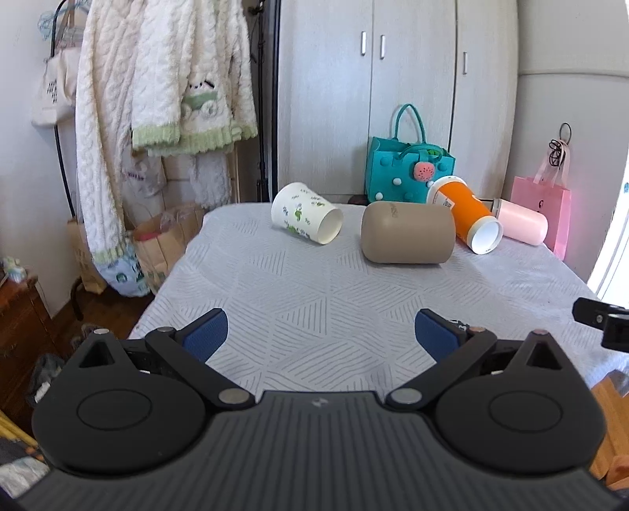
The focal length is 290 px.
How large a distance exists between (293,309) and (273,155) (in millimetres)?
816

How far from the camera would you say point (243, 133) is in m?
0.911

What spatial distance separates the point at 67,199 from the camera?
92.2cm

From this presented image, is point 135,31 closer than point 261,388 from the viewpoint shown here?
No

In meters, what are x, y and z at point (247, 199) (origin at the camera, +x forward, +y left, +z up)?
(1.289, 0.315, 0.193)

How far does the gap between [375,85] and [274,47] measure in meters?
0.378

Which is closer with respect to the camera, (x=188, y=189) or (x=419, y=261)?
(x=419, y=261)

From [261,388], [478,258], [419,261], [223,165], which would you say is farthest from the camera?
[223,165]

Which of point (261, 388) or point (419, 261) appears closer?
point (261, 388)

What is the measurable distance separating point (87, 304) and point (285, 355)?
1.367 meters

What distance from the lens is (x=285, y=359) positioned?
21.6cm

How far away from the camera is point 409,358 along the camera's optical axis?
0.717 feet

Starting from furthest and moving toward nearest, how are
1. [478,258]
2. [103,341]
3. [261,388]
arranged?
[478,258] > [261,388] > [103,341]

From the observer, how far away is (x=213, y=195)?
1042 mm

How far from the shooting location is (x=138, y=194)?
112.4cm

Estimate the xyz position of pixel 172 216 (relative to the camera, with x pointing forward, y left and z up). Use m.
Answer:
(0.990, 0.534, 0.094)

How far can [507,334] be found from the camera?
236 mm

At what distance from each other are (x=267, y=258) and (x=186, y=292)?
0.357ft

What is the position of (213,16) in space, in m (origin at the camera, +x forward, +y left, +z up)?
(0.564, 0.272, 0.593)

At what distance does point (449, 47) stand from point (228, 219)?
105.1 centimetres

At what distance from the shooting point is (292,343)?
0.232m

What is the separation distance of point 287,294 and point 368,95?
2.948 ft

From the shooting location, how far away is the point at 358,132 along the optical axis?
3.312 feet
